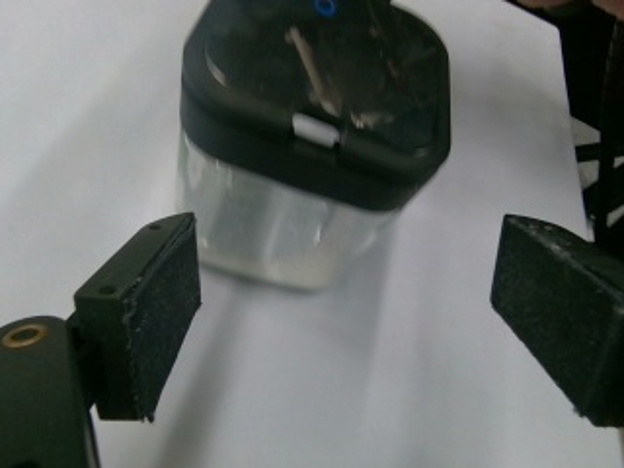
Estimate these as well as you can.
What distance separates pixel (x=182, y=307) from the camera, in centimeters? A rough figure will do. 9 centimeters
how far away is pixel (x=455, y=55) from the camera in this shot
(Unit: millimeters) 297 millimeters
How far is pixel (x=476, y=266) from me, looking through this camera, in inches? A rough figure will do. 8 inches
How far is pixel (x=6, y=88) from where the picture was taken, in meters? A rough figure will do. 0.18 meters
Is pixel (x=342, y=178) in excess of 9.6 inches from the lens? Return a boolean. False
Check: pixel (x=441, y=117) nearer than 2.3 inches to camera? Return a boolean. False
